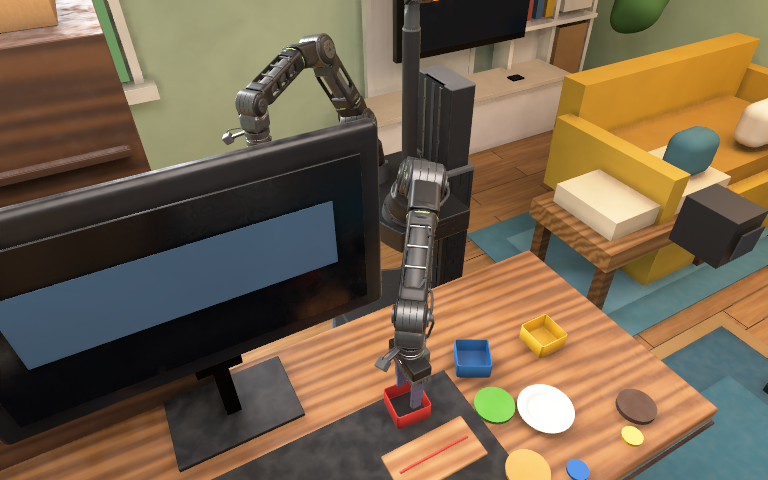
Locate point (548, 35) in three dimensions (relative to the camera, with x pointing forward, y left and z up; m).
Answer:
(3.840, -1.230, 1.530)

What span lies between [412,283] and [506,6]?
288.4cm

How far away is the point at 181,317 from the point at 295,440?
44.9 cm

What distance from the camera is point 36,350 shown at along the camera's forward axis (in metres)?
0.84

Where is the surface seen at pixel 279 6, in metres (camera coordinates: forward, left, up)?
(3.016, 0.614, 1.372)

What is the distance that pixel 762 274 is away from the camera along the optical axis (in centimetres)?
269.9

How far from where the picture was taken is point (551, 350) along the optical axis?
1.38 m

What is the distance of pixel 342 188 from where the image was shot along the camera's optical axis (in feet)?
3.14

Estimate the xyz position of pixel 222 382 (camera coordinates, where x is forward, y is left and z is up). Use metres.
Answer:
(1.173, 0.369, -0.326)

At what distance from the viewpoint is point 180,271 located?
88.3cm

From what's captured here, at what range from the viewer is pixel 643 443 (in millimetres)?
1188

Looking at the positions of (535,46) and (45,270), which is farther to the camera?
(535,46)

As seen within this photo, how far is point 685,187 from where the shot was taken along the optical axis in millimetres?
2243

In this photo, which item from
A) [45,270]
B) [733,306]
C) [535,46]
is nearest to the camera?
[45,270]

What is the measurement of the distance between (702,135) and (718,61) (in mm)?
971

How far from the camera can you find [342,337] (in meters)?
1.45

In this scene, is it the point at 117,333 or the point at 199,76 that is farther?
the point at 199,76

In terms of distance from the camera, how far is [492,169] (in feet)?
11.69

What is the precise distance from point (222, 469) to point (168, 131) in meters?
2.47

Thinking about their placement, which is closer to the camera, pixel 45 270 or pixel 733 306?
pixel 45 270

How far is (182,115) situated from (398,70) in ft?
4.79

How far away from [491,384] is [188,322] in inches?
30.23

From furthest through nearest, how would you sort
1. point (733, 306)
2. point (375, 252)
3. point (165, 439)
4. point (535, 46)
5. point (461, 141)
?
point (535, 46), point (733, 306), point (461, 141), point (165, 439), point (375, 252)
